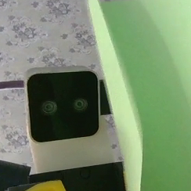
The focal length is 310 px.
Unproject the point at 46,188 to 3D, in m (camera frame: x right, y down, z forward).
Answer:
(-0.023, 0.045, 0.152)

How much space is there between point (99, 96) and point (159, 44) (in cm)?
9.1

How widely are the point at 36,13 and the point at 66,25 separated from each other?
0.205ft

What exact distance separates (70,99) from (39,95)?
0.060 feet

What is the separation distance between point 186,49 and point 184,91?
0.01 metres

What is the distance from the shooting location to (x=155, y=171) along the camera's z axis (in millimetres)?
104

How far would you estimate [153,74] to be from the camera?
0.11 meters

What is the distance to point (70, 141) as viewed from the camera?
0.19 m

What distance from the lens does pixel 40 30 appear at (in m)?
0.64

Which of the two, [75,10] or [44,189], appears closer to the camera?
[44,189]

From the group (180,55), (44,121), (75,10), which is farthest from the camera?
(75,10)

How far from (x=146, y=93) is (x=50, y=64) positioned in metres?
0.55

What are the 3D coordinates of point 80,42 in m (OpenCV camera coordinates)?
(-0.030, -0.109, 0.643)

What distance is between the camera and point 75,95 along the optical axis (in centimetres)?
19.0

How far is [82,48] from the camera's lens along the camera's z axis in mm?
644

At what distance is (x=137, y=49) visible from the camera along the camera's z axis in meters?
0.11

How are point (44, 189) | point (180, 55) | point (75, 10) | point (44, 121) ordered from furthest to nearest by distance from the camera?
point (75, 10) > point (44, 121) > point (44, 189) > point (180, 55)

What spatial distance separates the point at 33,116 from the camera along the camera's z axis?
0.19 meters

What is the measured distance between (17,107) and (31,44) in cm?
13.2

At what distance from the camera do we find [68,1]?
635mm

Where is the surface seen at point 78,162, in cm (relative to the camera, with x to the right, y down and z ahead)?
(-1.0, 4.1, 19.2)

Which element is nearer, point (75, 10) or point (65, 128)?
point (65, 128)

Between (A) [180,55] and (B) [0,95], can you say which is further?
(B) [0,95]
